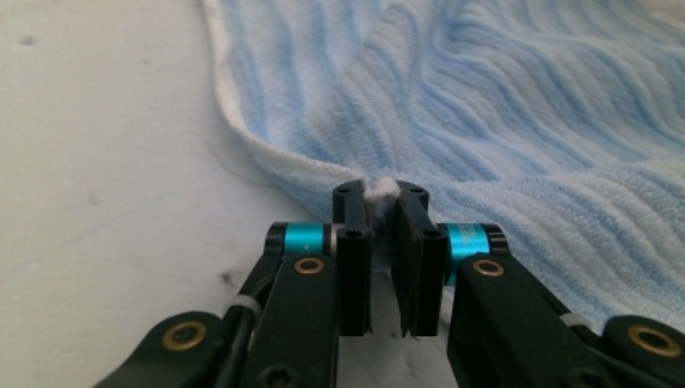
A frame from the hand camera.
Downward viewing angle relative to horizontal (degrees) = 59
